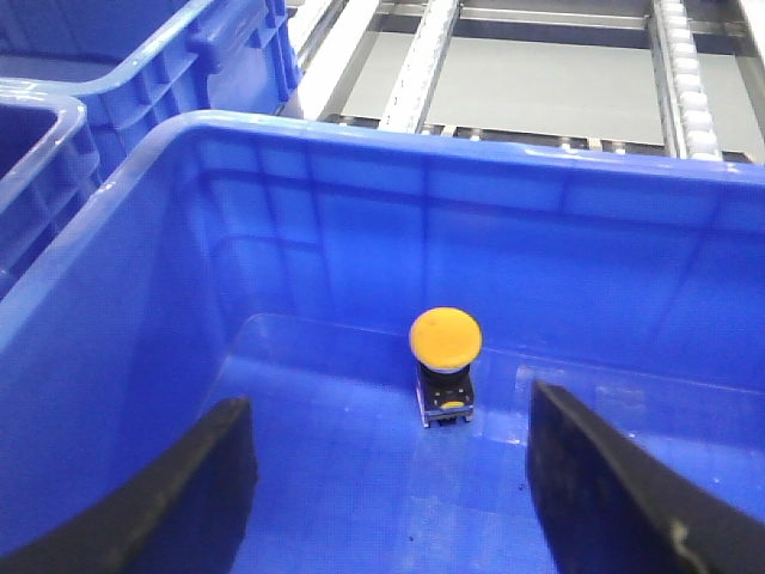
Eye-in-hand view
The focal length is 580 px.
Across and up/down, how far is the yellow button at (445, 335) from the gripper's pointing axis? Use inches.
1.3 inches to the right; 2.5 inches down
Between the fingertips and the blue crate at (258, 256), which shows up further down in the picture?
the fingertips
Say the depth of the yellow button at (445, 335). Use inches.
11.9 inches
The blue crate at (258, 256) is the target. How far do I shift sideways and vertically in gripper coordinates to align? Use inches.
3.0 inches to the left; 1.8 inches down
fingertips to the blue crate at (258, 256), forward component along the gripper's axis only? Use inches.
9.7 inches
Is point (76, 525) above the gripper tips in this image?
no
